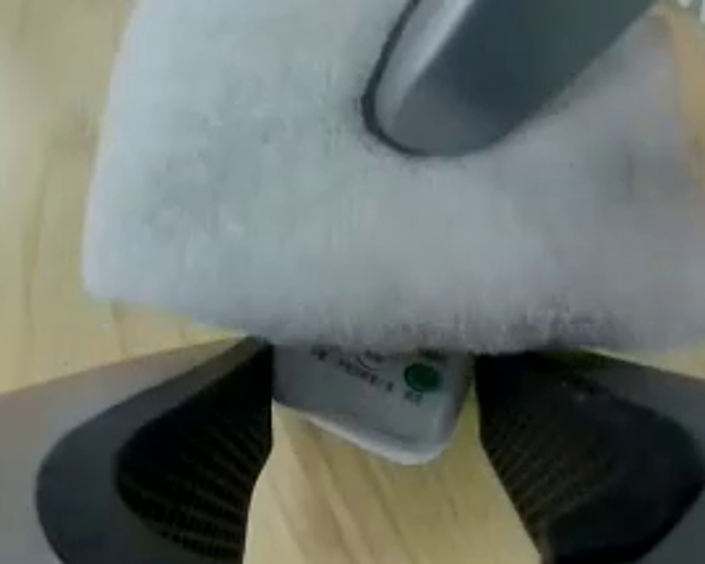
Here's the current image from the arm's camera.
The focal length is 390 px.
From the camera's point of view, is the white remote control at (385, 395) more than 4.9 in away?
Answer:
no
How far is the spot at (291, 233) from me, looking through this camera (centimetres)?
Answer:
8.9 cm
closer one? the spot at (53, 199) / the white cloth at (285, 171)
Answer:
the white cloth at (285, 171)
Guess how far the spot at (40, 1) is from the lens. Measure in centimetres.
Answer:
17.1 cm
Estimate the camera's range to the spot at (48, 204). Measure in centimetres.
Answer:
13.4 cm
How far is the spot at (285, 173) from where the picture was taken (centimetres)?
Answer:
8.5 cm
